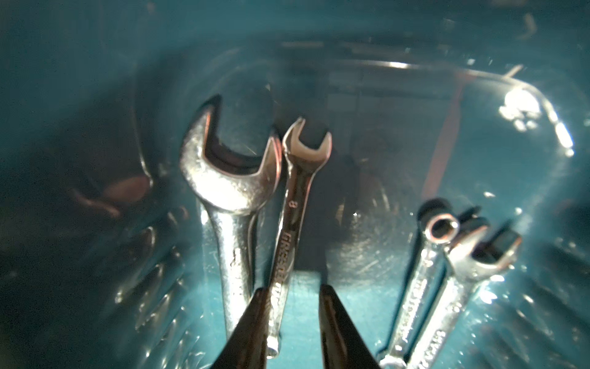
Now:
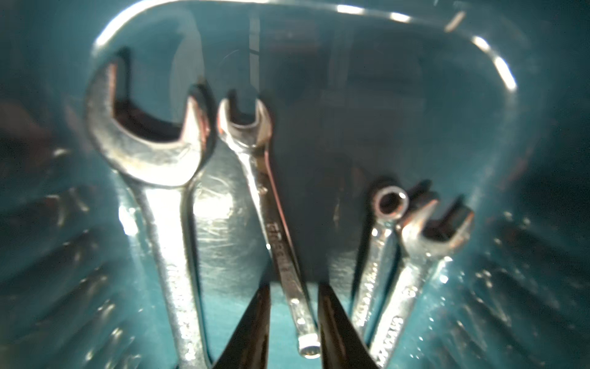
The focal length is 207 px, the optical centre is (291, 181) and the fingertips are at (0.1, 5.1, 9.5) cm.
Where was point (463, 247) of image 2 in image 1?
[509, 268]
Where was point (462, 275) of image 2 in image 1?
[507, 294]
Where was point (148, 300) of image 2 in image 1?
[209, 308]
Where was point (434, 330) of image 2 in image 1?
[476, 345]
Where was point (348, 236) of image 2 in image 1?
[397, 254]
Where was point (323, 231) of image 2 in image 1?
[375, 249]
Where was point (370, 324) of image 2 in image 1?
[412, 336]
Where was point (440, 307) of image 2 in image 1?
[483, 323]
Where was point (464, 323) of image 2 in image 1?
[507, 338]
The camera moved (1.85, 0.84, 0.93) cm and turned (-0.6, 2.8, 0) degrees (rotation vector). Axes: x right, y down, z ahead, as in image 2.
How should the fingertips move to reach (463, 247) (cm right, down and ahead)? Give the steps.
Match in image 1: (509, 268)
Lens distortion: small
With the camera's turn undone = (509, 268) rotated by (0.6, -2.8, 0) degrees = (488, 261)
Parallax in x = 488 − 463 = 25 px
Pixels from centre = 488 − 291 = 197 px
Depth = (focal length × move right − pixels from centre × move ahead) / parallax = (207 × 1.85 − 197 × 0.93) / 25 = (382.95 − 183.21) / 25 = 199.74 / 25 = 8.0 cm
Right of the camera ≈ 6.7 cm
Down from the camera ≈ 2.4 cm
Offset = (right, down, depth) − fingertips = (6.7, 2.4, 8.0) − (0.1, 5.1, 9.5) = (6.6, -2.7, -1.5) cm
Between the fingers? no
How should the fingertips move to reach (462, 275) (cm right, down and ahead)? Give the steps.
Match in image 1: (507, 294)
Lens distortion: small
With the camera's turn undone = (507, 294) rotated by (0.6, -2.8, 0) degrees = (486, 286)
Parallax in x = 486 − 462 = 24 px
Pixels from centre = 486 − 291 = 195 px
Depth = (focal length × move right − pixels from centre × move ahead) / parallax = (207 × 1.85 − 195 × 0.93) / 24 = (382.95 − 181.35) / 24 = 201.6 / 24 = 8.4 cm
Right of the camera ≈ 7.0 cm
Down from the camera ≈ 3.6 cm
Offset = (right, down, depth) − fingertips = (7.0, 3.6, 8.4) − (0.1, 5.1, 9.5) = (6.9, -1.5, -1.1) cm
Between the fingers? no
